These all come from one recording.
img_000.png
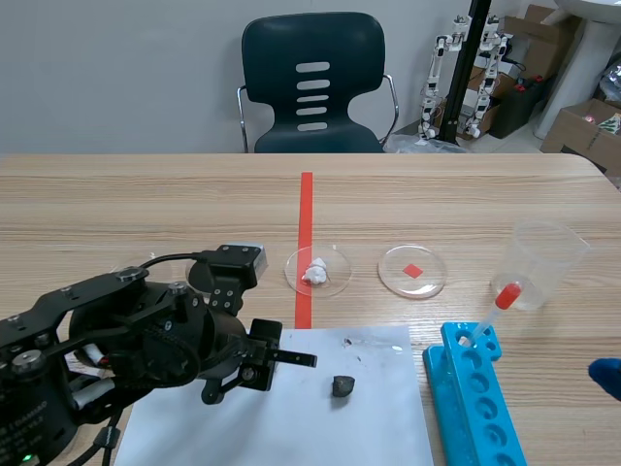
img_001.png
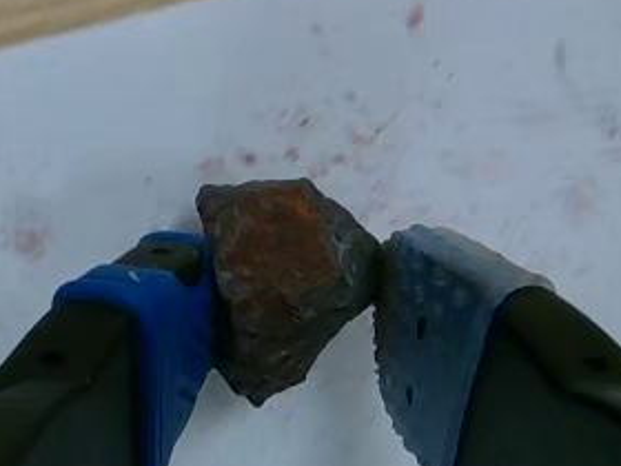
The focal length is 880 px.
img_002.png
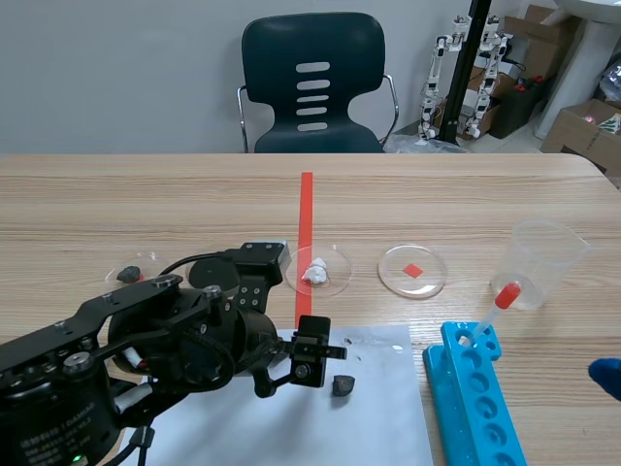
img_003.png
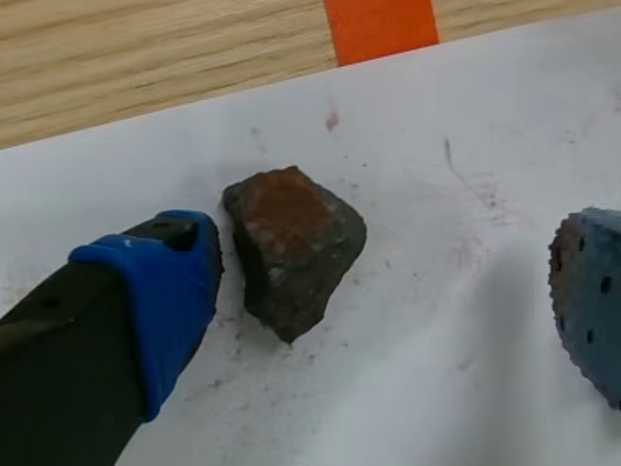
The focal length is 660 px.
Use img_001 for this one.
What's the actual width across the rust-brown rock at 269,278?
Roughly 1.0 inches.
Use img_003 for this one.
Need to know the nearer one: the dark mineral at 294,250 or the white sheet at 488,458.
The dark mineral.
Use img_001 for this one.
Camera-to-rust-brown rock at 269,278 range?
Roughly 4.9 inches.
